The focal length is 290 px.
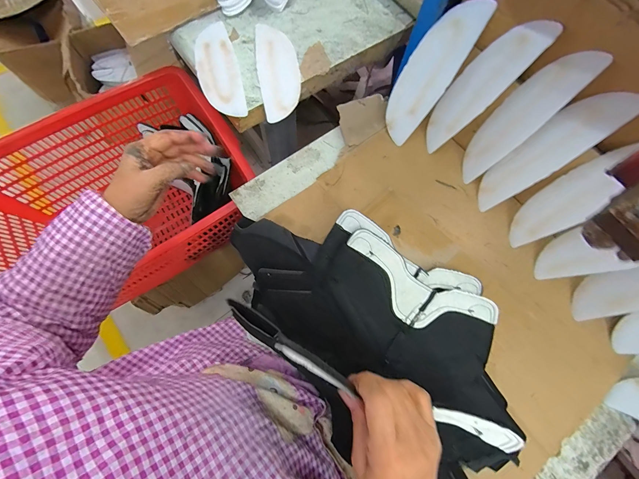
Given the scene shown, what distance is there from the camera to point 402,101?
1.586 ft

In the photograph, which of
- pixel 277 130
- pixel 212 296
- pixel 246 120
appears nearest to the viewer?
pixel 246 120

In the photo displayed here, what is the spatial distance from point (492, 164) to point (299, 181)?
0.319m

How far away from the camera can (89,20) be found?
1.116m

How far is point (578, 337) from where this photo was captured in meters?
0.441

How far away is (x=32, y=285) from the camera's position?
305mm

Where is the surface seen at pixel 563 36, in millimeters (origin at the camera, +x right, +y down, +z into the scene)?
(308, -255, 361)

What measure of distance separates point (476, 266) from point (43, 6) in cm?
173.9

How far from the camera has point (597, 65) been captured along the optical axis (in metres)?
0.342

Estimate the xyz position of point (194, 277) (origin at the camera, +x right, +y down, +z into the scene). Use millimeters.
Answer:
(-359, 108, 819)

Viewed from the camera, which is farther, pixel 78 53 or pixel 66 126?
pixel 78 53

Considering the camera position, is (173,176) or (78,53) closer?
(173,176)

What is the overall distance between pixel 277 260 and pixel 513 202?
41.9cm

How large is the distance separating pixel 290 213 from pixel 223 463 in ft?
1.116

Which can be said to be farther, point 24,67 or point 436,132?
point 24,67

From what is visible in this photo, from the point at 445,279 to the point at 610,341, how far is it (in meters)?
0.272

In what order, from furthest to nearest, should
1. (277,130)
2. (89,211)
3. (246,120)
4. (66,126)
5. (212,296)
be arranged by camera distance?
(212,296), (277,130), (66,126), (246,120), (89,211)

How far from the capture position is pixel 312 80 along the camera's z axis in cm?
51.7

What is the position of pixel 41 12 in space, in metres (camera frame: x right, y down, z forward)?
(-1.095, -0.894, 1.128)

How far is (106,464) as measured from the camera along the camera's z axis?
17.4 centimetres

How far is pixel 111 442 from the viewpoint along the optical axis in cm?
18.4

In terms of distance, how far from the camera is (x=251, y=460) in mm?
249

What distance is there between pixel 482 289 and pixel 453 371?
13.0 cm
